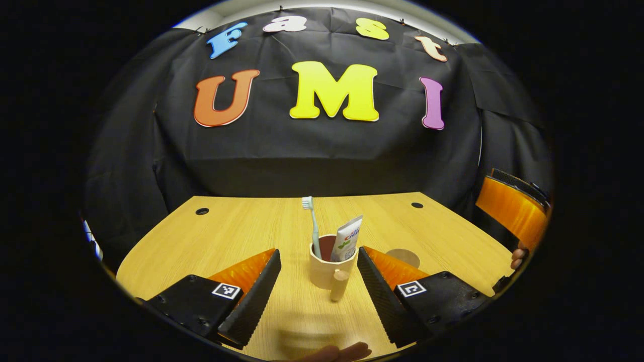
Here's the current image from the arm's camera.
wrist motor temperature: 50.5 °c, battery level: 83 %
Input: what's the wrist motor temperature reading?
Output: 50.5 °c
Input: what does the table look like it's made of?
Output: it looks like light-coloured wood.
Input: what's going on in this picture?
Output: a gripper with orange and black jaws is facing a cup that holds a toothbrush and a tube, with colourful letters hung on a black cloth behind it.
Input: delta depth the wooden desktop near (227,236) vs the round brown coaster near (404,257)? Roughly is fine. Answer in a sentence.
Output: The wooden desktop near (227,236) is farther by 2 inches.
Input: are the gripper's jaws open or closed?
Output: they're open.
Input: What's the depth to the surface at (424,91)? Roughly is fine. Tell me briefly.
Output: Estimated at 19 inches.
